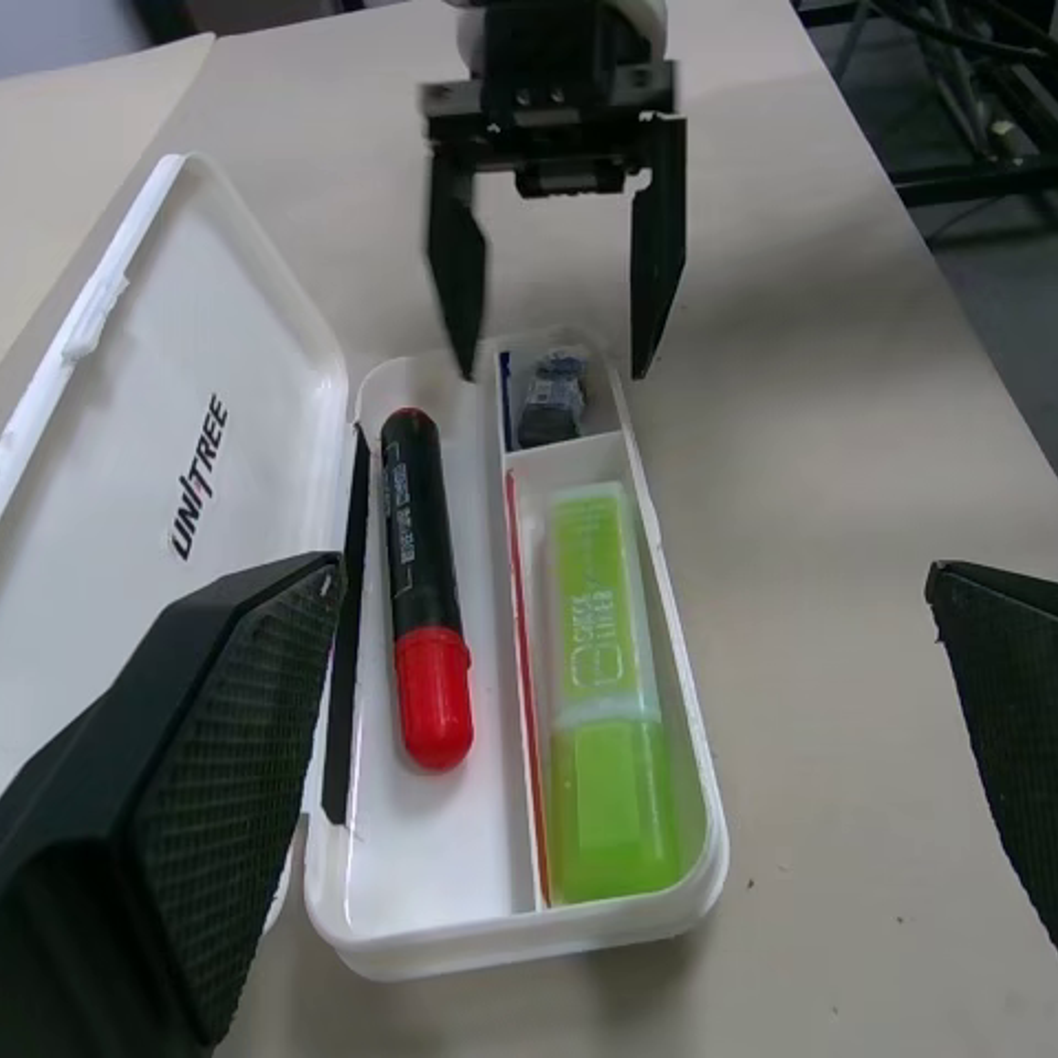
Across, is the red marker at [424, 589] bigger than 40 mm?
No
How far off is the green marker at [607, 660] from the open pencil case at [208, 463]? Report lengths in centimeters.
About 10.5 cm.
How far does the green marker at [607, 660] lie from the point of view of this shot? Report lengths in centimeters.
Maybe 20.7 cm.
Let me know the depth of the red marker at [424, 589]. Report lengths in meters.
0.223 m or so.
